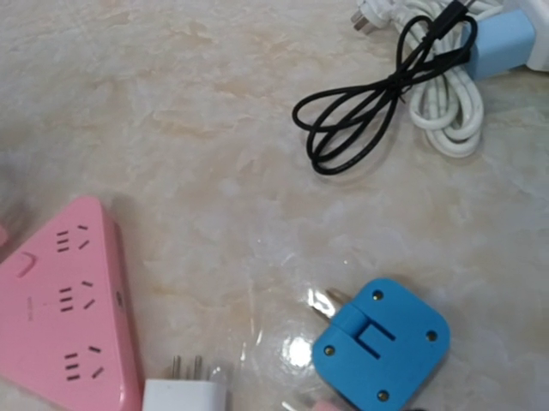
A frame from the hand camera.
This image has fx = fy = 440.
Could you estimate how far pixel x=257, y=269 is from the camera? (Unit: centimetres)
26.8
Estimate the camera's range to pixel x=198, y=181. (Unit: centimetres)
31.2
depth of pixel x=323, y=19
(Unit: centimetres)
38.5
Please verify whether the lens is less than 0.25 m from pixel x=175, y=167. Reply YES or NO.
NO.
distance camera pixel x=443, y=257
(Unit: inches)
9.8
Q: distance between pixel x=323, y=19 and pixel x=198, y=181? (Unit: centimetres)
20.0
